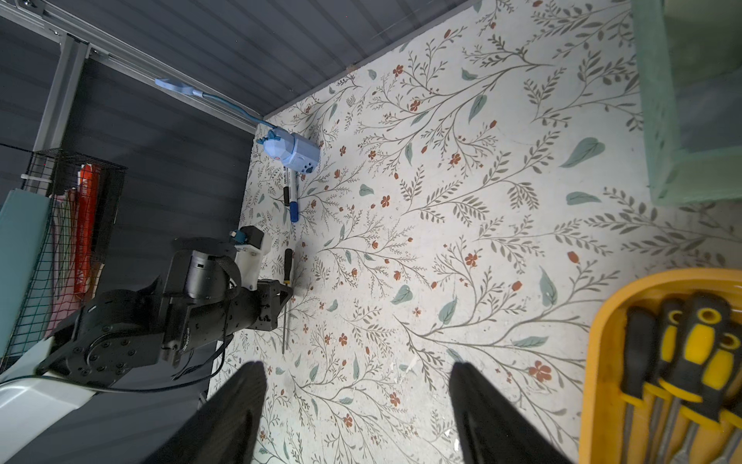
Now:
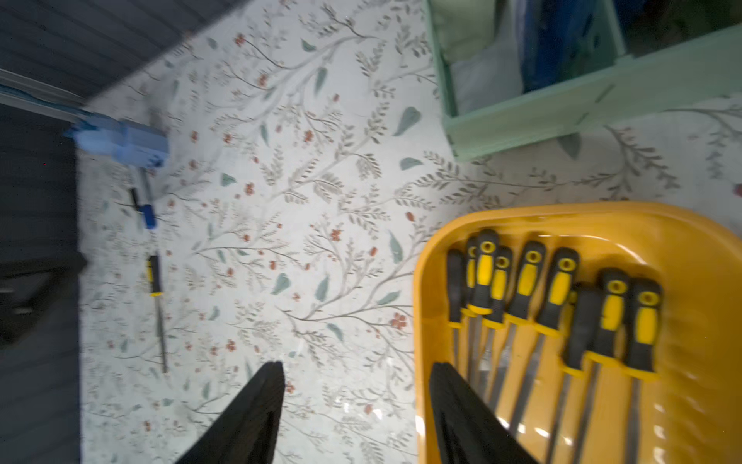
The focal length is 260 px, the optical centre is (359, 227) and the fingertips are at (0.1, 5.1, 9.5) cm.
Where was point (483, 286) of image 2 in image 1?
[693, 364]
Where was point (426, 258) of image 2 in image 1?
[611, 312]
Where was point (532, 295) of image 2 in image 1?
out of view
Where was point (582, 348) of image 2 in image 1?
out of view
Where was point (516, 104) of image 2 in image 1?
out of view
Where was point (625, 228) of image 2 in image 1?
out of view
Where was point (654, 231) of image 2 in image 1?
out of view
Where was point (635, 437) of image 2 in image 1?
out of view
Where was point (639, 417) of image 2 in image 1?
out of view
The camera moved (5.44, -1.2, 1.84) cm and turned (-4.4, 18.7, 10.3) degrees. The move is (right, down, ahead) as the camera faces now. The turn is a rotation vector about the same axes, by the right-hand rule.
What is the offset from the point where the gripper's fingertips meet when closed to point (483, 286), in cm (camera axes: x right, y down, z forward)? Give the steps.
Match in image 1: (693, 364)
Lens distortion: small
Corrected for the turn = (693, 364) rotated by (4.4, -18.7, -10.3) degrees = (537, 270)
Disparity in x = 537 - 483 = 54 px
Pixels from centre = 537 - 359 = 178 px
Depth = (focal length * move right - pixels from centre * move ahead) / disparity = (260 * 5.44 - 178 * 1.84) / 54 = (1414.4 - 327.52) / 54 = 1086.88 / 54 = 20.1 cm
Right of the camera: about 9.6 cm
Down from the camera: about 4.2 cm
Offset = (right, down, depth) - fingertips = (9.6, 4.2, 20.1) - (0.1, 5.1, 9.5) = (9.5, -0.9, 10.6) cm
Would the fingertips close on that exact spot? no
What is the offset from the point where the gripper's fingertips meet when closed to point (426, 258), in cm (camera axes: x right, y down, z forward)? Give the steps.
Match in image 1: (611, 312)
Lens distortion: small
Corrected for the turn = (611, 312) rotated by (4.4, -18.7, -10.3) degrees = (487, 246)
Disparity in x = 487 - 426 = 61 px
Pixels from centre = 487 - 359 = 128 px
Depth = (focal length * move right - pixels from centre * move ahead) / disparity = (260 * 5.44 - 128 * 1.84) / 61 = (1414.4 - 235.52) / 61 = 1178.88 / 61 = 19.3 cm
Right of the camera = (x - centre x) * depth / focal length = (426 - 359) * 19.3 / 260 = 5.0 cm
Down from the camera = (y - centre y) * depth / focal length = (258 - 227) * 19.3 / 260 = 2.3 cm
Offset = (right, down, depth) - fingertips = (5.0, 2.3, 19.3) - (0.1, 5.1, 9.5) = (4.9, -2.8, 9.8) cm
Would the fingertips close on that exact spot? no
